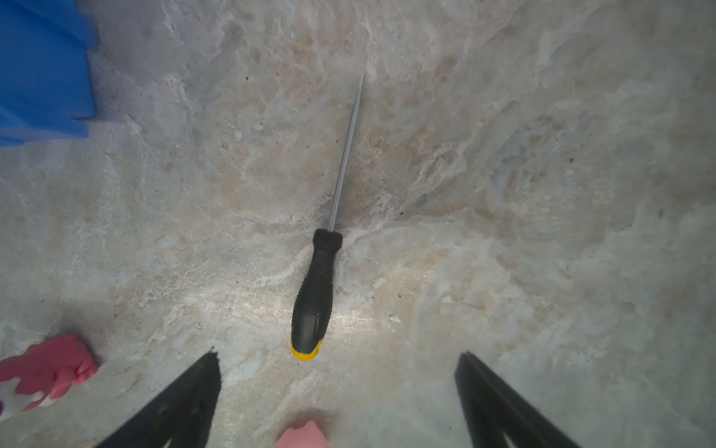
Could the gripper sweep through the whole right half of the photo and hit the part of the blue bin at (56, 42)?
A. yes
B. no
B
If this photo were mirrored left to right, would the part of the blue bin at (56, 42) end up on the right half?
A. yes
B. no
A
